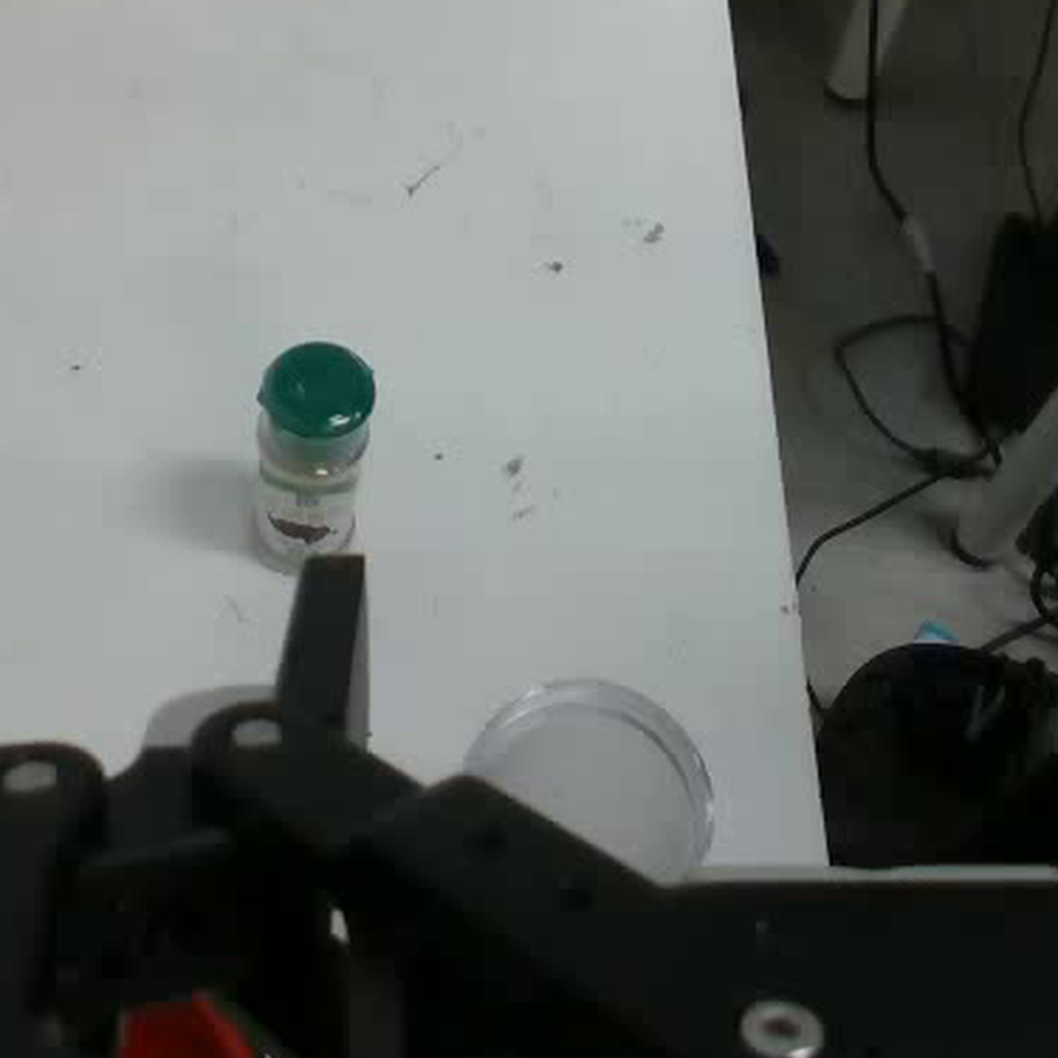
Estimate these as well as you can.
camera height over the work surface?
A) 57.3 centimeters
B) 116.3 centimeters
A
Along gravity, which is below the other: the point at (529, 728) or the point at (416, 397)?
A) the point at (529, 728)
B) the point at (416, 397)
B
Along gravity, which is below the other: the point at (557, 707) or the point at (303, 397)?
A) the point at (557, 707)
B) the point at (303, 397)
B
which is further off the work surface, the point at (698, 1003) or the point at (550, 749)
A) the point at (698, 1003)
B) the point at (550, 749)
A
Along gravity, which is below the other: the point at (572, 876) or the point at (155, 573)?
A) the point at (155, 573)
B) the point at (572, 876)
A
